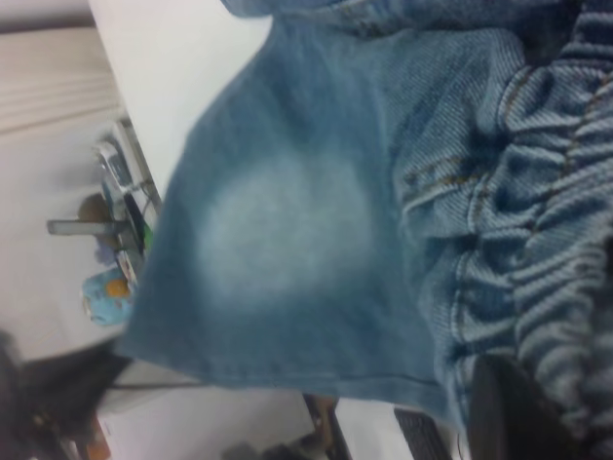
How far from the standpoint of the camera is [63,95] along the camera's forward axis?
105.9cm

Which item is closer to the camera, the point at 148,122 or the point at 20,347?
the point at 148,122

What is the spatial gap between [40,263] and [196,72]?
9.855 ft

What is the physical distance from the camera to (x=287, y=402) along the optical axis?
3231 mm

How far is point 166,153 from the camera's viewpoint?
2.595 feet

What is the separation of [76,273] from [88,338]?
374 mm

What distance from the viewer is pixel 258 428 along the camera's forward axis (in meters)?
3.160

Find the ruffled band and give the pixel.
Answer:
[553,242]

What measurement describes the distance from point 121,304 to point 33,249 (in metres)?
0.655

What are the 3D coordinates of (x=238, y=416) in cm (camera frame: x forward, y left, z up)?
(313.1, 36.0, -98.8)

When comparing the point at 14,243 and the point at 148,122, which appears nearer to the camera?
the point at 148,122

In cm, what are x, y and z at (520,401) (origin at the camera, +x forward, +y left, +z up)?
(10.1, -3.6, -2.9)

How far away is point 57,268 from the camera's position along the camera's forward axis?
3.259 meters

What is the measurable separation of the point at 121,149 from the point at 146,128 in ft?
3.577

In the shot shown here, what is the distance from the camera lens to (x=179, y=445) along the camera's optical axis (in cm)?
301.5

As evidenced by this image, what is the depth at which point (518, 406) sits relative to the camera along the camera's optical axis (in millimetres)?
99

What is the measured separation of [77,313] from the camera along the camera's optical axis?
3.302 meters

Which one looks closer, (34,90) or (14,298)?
(34,90)
